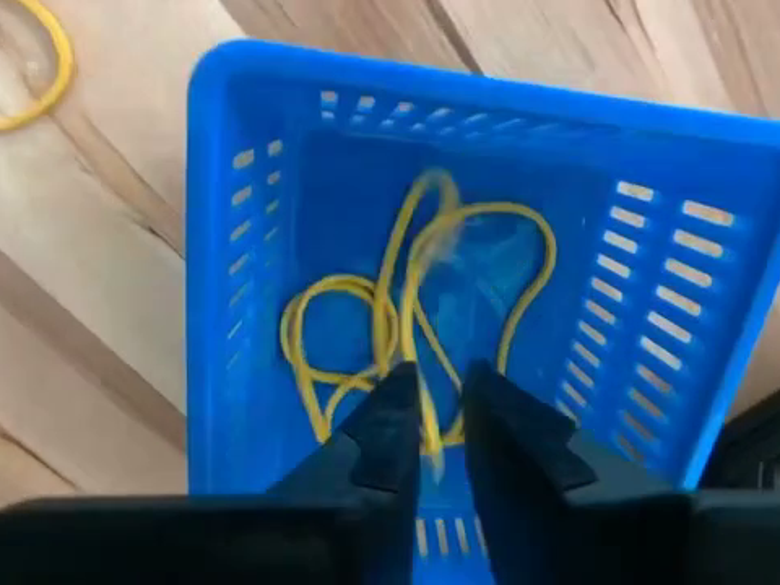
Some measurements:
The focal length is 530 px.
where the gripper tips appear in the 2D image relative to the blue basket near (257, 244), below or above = below
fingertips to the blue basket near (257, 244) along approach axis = 2 cm
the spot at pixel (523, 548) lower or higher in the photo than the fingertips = lower
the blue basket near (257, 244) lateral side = left
